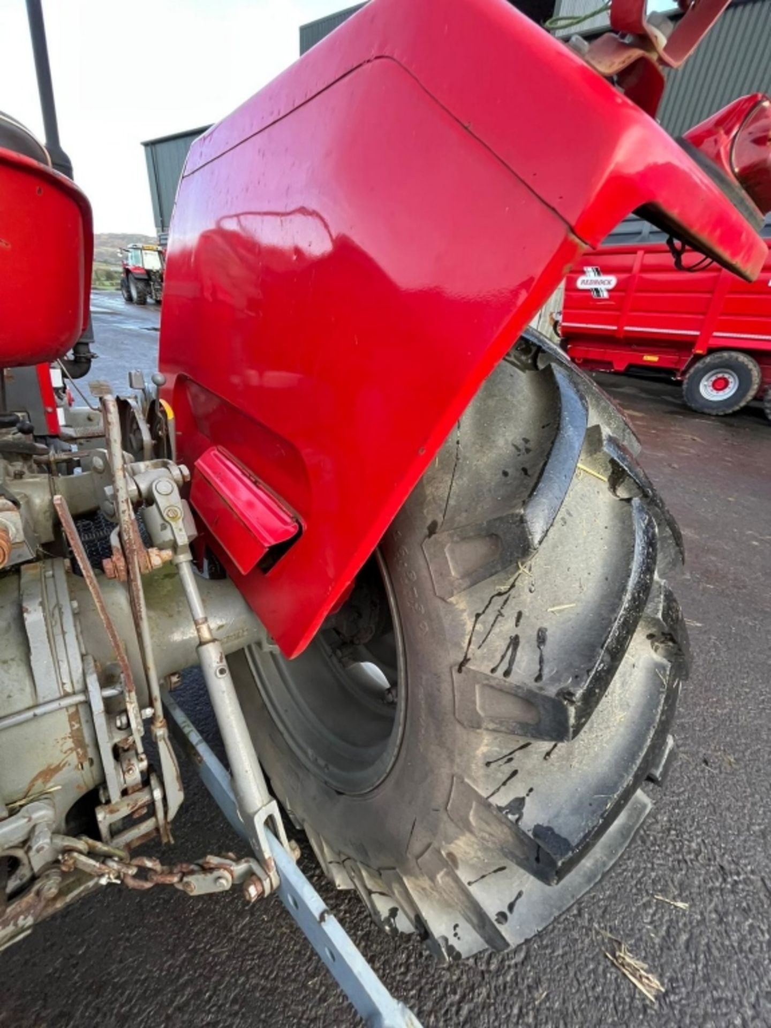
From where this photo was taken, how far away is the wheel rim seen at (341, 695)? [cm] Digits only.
115.1

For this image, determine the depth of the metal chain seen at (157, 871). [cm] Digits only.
75.5

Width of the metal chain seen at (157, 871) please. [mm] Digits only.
32

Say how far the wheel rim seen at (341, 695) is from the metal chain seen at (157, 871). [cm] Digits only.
45.0

